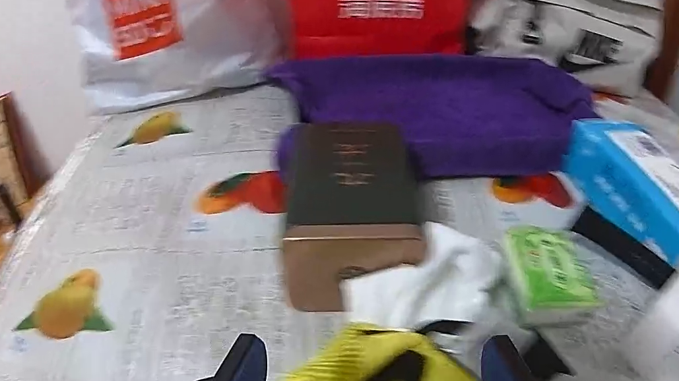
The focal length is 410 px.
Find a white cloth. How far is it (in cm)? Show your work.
Position in the image: (459, 269)
Endpoints: (341, 284), (502, 266)
Size in the image = sqrt((502 - 341)^2 + (284 - 266)^2) = 162 px
Physical size ≈ 9.0 cm
Distance from the camera = focal length * physical size / size in the image = 410 * 9.0 / 162 = 22.8 cm
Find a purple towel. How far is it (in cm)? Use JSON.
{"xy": [466, 114], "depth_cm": 42.6}
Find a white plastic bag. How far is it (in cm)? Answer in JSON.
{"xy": [169, 16], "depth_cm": 33.6}
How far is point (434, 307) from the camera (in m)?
0.210
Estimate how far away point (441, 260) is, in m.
0.214
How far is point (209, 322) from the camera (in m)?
0.229
